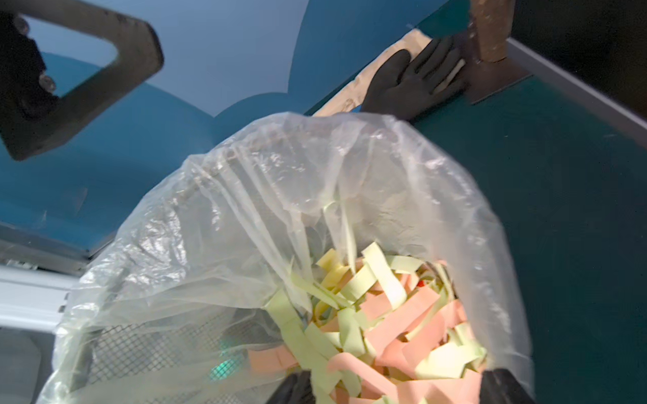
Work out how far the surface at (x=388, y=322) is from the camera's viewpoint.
The camera is separated from the surface at (x=388, y=322) by 311mm.
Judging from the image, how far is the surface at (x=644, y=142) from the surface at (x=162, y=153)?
A string stretched from the surface at (x=644, y=142) to the surface at (x=162, y=153) would measure 686mm.
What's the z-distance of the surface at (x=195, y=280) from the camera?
The surface at (x=195, y=280) lies at roughly 246mm from the camera.
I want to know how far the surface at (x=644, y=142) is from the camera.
The range from the camera to the surface at (x=644, y=142) is 192mm.
